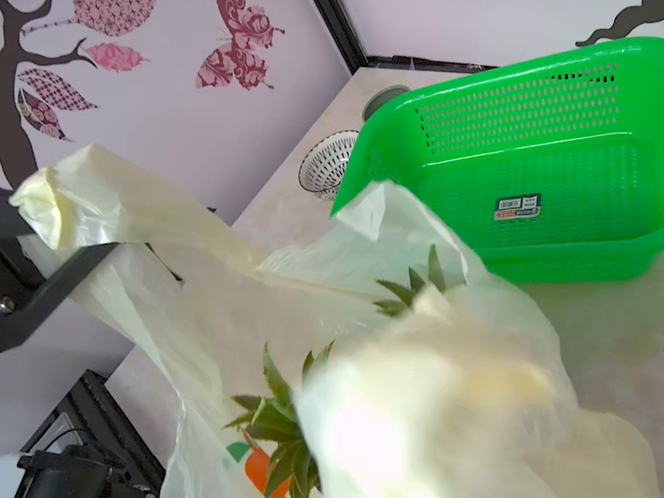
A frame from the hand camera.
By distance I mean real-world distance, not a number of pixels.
The direct distance between the spot at 162,134 and the spot at 532,111 works out to 0.57 m.
Relative to the camera, the spot at 162,134 sits at a depth of 0.80 m.
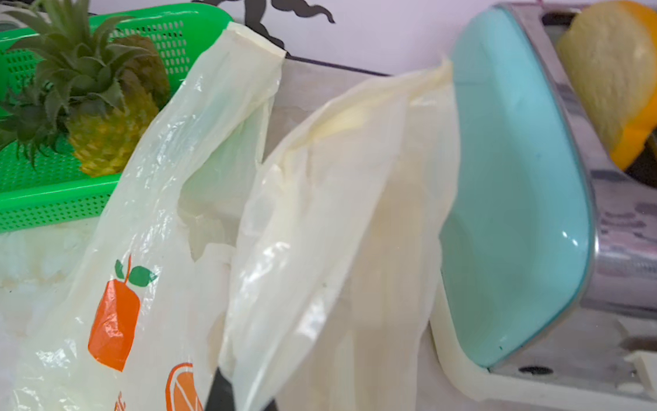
The direct distance between the spot at 625,158 and the spot at 573,187 works out to 0.06 m.
Relative to the camera, the spot at 88,212 sits at a depth of 0.37 m.
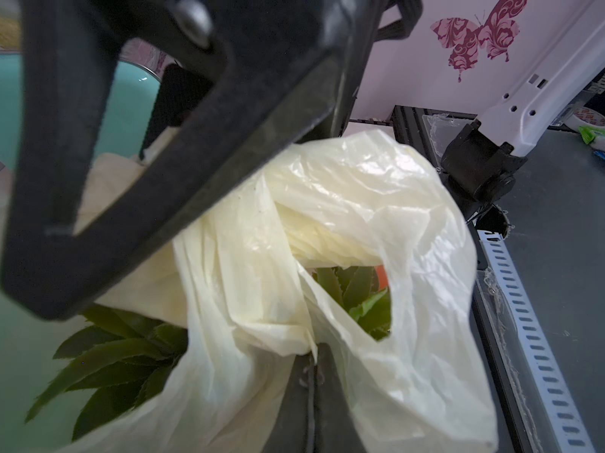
The direct distance between the spot at 260,282 and the spot at 343,239 works out to 0.03 m.
Relative to the camera, the spot at 566,241 sits at a depth of 0.40 m.
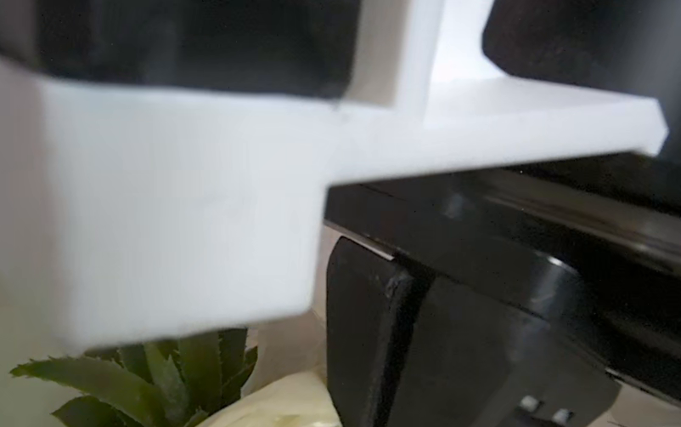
The direct distance between the spot at 661,65 and the spot at 254,51 works out to 0.08 m.
Relative to the camera, the spot at 671,37 sits at a depth of 0.10 m.
